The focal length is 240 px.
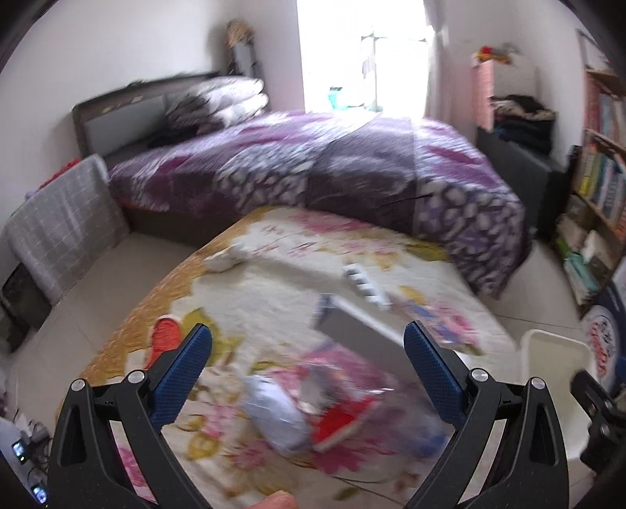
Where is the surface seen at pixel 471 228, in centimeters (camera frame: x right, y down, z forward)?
(34.8, -6.6, 42.7)

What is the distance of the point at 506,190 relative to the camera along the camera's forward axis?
17.44 inches

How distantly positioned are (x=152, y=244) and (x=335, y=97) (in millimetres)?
2304

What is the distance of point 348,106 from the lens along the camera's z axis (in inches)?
86.75

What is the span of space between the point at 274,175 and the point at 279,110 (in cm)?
230.4

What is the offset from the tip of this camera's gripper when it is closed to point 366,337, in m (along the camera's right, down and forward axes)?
(0.045, 0.025, 0.043)

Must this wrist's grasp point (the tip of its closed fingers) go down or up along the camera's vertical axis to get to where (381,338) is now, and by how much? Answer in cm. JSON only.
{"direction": "down", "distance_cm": 2.5}

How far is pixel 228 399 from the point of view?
243mm

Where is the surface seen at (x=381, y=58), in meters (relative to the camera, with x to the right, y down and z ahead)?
(0.727, -1.986, 1.691)

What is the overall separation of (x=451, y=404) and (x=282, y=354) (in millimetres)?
253

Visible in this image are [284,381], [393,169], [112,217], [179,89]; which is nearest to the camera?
[284,381]

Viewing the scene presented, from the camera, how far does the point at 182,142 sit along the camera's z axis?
47.95 inches

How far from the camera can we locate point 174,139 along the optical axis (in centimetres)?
126.2

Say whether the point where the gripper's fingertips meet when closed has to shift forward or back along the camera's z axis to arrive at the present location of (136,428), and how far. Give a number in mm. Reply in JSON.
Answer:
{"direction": "back", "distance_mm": 90}

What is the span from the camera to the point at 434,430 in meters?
0.191

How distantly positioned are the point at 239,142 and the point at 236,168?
1.119ft

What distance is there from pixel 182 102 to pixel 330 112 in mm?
1048

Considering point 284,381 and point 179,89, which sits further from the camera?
point 179,89

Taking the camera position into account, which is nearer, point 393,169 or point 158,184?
point 393,169

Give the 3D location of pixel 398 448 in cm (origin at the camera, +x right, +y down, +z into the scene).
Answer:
(9.6, 20.1, 18.4)

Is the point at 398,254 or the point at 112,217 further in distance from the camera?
the point at 112,217

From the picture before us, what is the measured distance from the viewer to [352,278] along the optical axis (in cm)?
35.2

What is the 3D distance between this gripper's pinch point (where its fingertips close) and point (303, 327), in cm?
19.9

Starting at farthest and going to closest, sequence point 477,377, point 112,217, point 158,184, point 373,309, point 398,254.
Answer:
1. point 112,217
2. point 158,184
3. point 398,254
4. point 373,309
5. point 477,377

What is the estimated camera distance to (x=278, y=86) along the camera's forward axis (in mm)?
2153

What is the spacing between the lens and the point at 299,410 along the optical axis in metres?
0.204

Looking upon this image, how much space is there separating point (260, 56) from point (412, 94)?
1.689 metres
